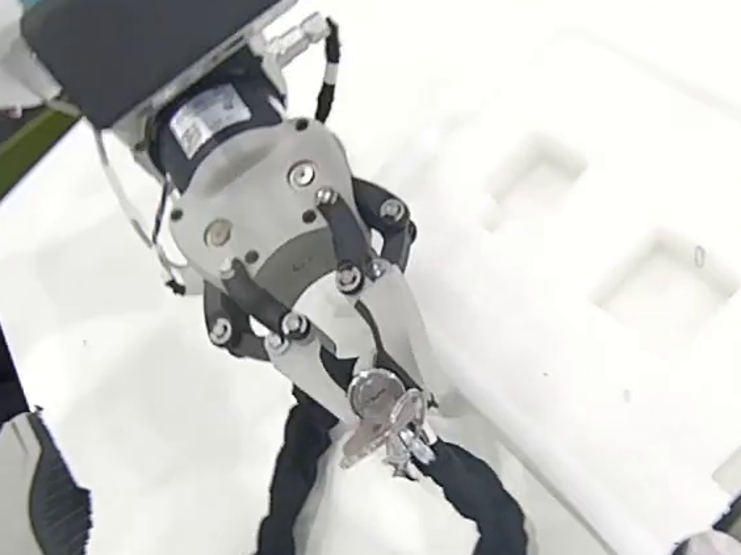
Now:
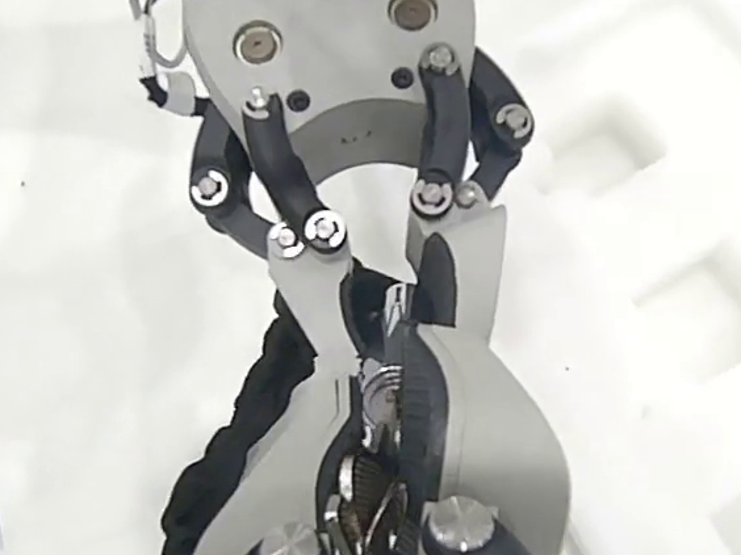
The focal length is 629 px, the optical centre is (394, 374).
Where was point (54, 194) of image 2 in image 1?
[110, 344]
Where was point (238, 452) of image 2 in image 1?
[285, 531]
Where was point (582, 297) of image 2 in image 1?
[547, 308]
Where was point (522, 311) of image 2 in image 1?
[497, 335]
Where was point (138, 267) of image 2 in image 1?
[185, 385]
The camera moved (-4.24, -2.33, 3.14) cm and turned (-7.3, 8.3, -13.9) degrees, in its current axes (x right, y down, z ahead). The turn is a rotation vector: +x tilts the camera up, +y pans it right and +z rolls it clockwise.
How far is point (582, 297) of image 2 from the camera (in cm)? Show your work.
Match in image 1: (547, 308)
Lens distortion: small
With the camera's turn undone = (547, 308) rotated by (7.3, -8.3, 13.9) degrees = (477, 257)
Disparity in x = 477 - 582 = -105 px
Pixels from centre = 477 - 394 = 83 px
Depth = (focal length · move right - pixels from centre · move ahead) / disparity = (629 · (-4.24) - 83 · 3.14) / (-105) = (-2666.96 - 260.62) / (-105) = -2927.58 / (-105) = 27.9 cm
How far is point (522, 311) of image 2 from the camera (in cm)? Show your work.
Match in image 1: (497, 335)
Lens distortion: small
With the camera's turn undone = (497, 335) rotated by (7.3, -8.3, 13.9) degrees = (423, 270)
Disparity in x = 423 - 522 = -99 px
Pixels from centre = 423 - 394 = 29 px
Depth = (focal length · move right - pixels from centre · move ahead) / disparity = (629 · (-4.24) - 29 · 3.14) / (-99) = (-2666.96 - 91.06) / (-99) = -2758.02 / (-99) = 27.9 cm
